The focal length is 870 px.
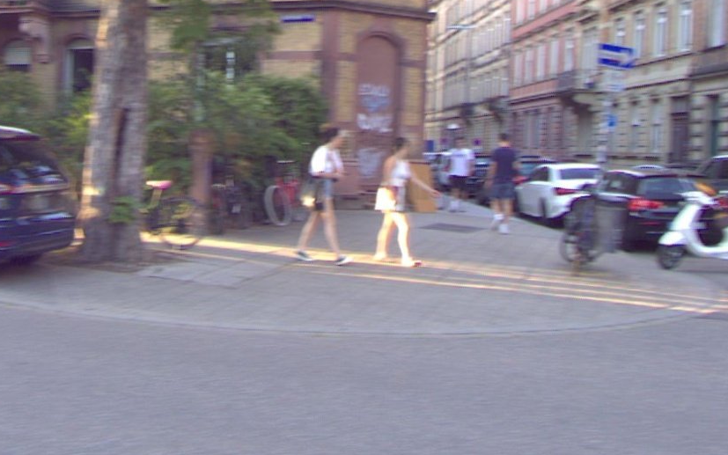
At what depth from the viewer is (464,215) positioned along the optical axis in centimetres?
1916

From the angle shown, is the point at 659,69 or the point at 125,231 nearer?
the point at 125,231

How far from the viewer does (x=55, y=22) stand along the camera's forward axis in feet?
70.9

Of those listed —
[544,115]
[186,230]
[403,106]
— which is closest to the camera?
[186,230]

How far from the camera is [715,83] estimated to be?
33000mm

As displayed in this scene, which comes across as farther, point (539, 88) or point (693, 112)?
point (539, 88)

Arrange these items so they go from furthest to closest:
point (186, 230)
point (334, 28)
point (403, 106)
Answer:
point (403, 106) > point (334, 28) > point (186, 230)

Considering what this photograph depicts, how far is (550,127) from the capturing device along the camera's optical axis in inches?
2029

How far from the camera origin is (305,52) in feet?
65.0

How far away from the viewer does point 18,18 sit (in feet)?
68.7

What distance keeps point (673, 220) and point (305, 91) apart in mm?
7929

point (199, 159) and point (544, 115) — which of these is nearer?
point (199, 159)

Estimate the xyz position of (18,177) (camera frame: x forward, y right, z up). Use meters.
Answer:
(8.56, -3.58, 0.48)

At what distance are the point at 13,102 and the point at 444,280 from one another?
8484mm

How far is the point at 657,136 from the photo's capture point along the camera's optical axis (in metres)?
38.1

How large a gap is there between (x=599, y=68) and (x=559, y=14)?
130ft

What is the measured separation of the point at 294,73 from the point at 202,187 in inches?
241

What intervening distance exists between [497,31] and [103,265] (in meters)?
57.3

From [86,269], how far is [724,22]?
28.6m

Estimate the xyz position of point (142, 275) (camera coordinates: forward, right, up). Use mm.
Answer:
(9412, -2444, -527)

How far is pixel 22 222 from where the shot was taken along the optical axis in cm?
872

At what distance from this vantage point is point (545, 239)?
15326 millimetres

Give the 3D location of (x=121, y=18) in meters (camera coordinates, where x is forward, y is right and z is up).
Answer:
(10.02, -2.92, 2.41)
